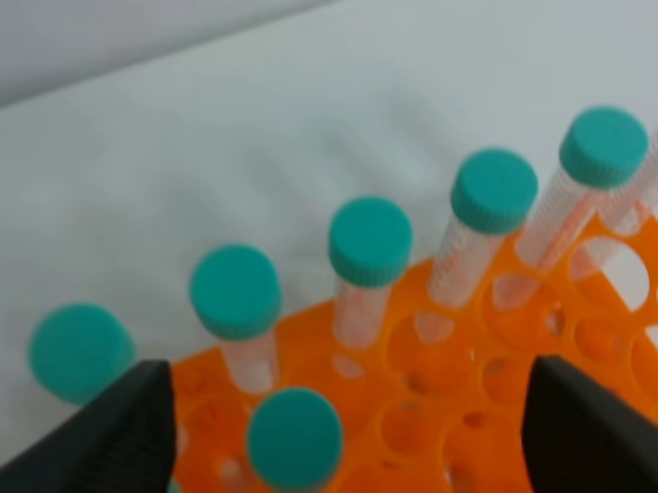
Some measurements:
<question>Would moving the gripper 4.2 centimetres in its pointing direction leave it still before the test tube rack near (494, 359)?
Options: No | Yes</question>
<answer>Yes</answer>
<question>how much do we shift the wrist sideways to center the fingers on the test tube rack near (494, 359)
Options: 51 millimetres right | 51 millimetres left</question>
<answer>51 millimetres right</answer>
